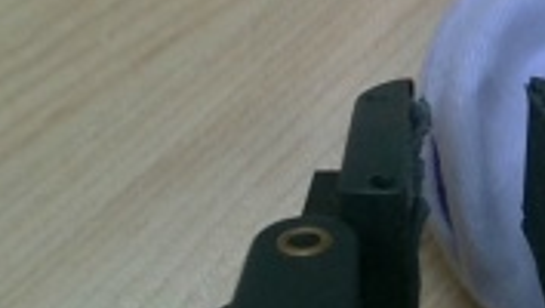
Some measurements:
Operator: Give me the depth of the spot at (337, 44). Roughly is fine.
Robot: Around 0.14 m.
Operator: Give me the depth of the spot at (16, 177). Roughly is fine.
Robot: Around 0.15 m.
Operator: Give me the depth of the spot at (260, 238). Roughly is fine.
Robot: Around 0.07 m.
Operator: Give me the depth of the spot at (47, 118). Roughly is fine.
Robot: Around 0.15 m.
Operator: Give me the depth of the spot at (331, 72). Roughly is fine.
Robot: Around 0.14 m.
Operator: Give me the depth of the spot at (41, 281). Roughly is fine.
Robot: Around 0.14 m.
